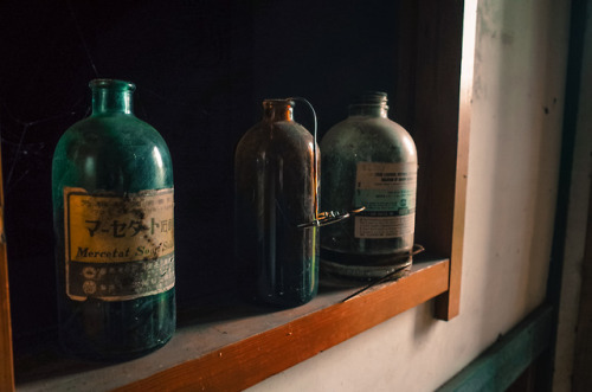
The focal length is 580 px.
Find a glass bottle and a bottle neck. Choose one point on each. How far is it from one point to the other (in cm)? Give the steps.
Glass bottle: pixel (114, 231), depth ≈ 39.2 cm
Bottle neck: pixel (111, 96), depth ≈ 41.4 cm
Difference in the image plane ≈ 9.5 cm
Depth difference = 41.4 - 39.2 = 2.2 cm
Total distance = √(difference in the image plane² + depth difference²) = √(9.5² + 2.2²) = 9.8 cm
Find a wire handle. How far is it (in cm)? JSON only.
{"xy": [321, 214], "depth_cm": 52.2}
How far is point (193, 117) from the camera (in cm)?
54.4
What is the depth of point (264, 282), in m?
0.495
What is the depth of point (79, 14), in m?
0.465
